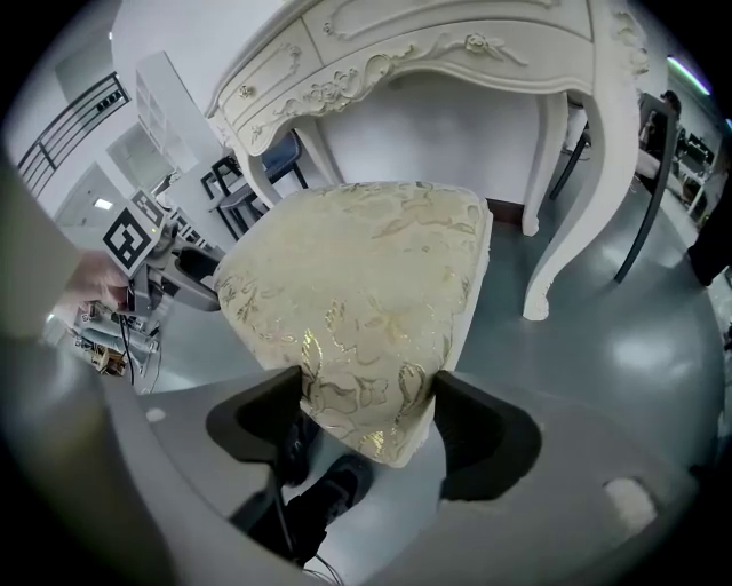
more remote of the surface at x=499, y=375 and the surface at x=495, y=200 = surface at x=495, y=200
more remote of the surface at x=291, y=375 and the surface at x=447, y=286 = surface at x=447, y=286
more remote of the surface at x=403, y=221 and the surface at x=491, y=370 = surface at x=491, y=370
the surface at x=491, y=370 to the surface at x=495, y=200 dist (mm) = 647
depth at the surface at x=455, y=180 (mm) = 608
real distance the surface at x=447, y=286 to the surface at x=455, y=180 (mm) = 749
